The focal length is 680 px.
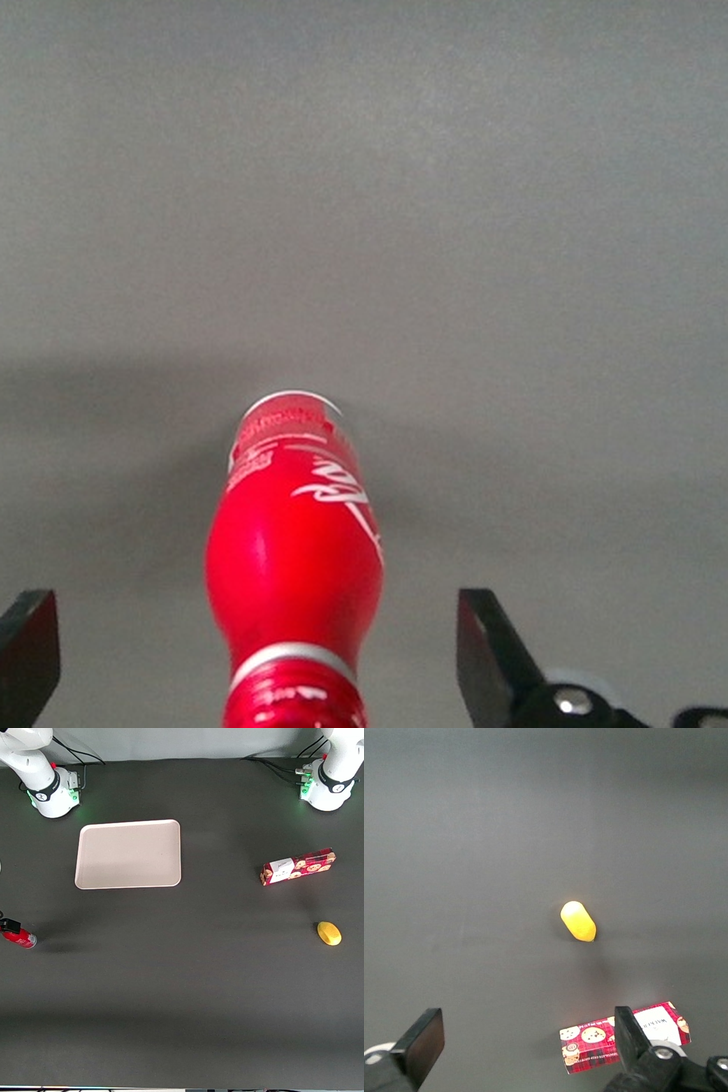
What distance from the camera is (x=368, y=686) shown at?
0.32 metres

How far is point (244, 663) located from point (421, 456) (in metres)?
0.17

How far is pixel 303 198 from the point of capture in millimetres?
269

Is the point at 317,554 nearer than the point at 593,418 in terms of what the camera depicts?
Yes

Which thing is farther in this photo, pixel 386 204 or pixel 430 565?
pixel 430 565

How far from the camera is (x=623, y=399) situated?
30.3cm

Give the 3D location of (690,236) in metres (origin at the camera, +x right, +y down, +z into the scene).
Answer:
(0.133, -0.052, 0.292)

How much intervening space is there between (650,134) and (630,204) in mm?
28

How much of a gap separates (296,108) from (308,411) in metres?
0.12

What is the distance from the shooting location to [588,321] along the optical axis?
0.29 meters

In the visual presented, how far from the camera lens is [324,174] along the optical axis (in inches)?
10.55

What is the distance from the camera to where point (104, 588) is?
0.951ft

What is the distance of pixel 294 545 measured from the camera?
0.15m

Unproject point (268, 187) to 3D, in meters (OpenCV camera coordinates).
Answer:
(-0.038, -0.070, 0.266)

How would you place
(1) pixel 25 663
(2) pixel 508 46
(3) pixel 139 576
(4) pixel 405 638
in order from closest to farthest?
(1) pixel 25 663, (2) pixel 508 46, (3) pixel 139 576, (4) pixel 405 638

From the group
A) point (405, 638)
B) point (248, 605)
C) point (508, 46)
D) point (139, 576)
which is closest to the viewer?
point (248, 605)

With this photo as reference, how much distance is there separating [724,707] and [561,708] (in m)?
0.31

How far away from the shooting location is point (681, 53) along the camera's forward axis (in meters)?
0.28

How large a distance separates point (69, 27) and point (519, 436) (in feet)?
0.80

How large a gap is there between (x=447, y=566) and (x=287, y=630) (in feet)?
0.60

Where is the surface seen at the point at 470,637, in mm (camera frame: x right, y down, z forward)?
(19, 49, 123)

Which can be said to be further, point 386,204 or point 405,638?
point 405,638

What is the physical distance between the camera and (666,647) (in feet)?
1.08
